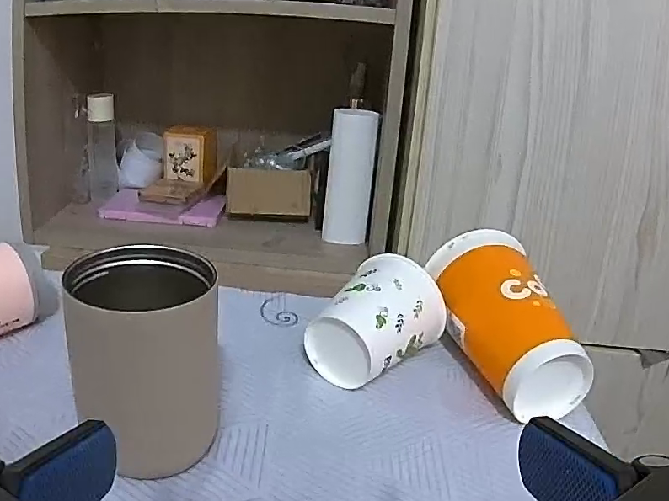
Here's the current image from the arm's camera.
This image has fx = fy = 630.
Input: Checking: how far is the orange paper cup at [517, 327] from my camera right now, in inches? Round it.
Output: Approximately 15 inches.
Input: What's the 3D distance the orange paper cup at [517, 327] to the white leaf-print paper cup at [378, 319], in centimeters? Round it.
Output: Approximately 9 centimeters.
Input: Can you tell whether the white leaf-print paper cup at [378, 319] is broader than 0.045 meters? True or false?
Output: True.
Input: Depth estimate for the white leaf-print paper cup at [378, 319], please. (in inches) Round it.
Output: Approximately 15 inches.
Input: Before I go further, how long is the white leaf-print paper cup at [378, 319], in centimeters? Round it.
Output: Approximately 10 centimeters.
